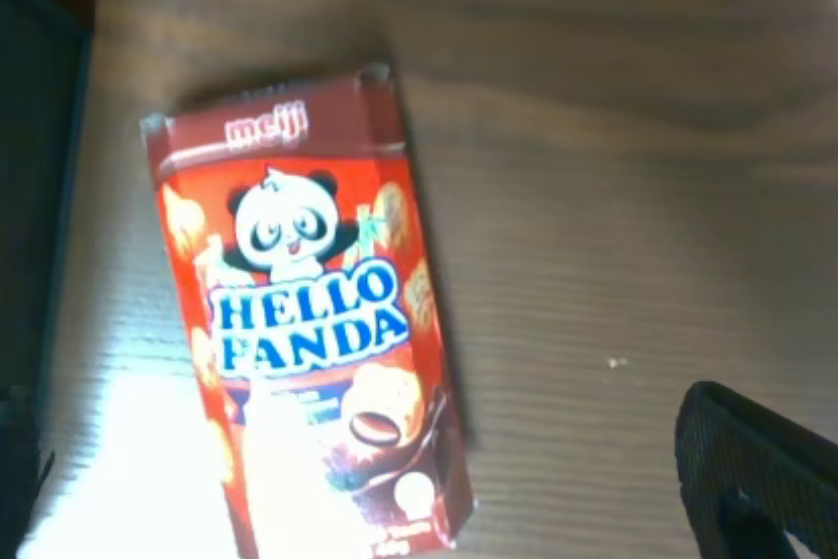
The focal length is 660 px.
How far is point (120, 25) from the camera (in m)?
0.23
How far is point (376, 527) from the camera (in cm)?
18.9
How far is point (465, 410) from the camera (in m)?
0.23
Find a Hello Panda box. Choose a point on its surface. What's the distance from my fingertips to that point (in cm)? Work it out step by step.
Where the fingertips would meet: pixel (346, 437), depth: about 9.5 cm
Hello Panda box: pixel (279, 166), depth: about 18.8 cm
Ahead = object depth - fingertip depth = 18.8 - 9.5 = 9.3 cm
Right of the fingertips: about -1.9 cm
Down from the fingertips: about -4.3 cm
Distance = sqrt(ahead^2 + right^2 + down^2) = sqrt(9.3^2 + (-1.9)^2 + (-4.3)^2) = 10.4 cm
